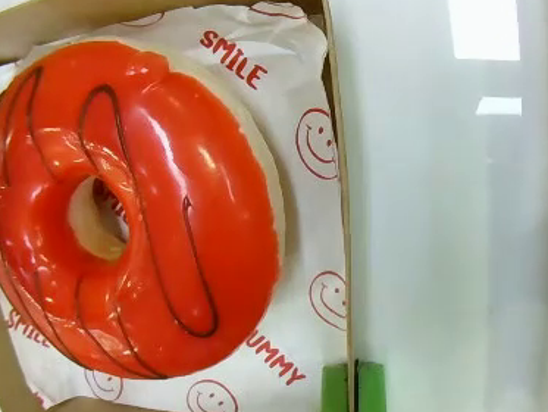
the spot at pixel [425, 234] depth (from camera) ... 13.7 centimeters.
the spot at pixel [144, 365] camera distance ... 12.9 centimeters.
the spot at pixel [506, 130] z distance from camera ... 12.3 centimeters.
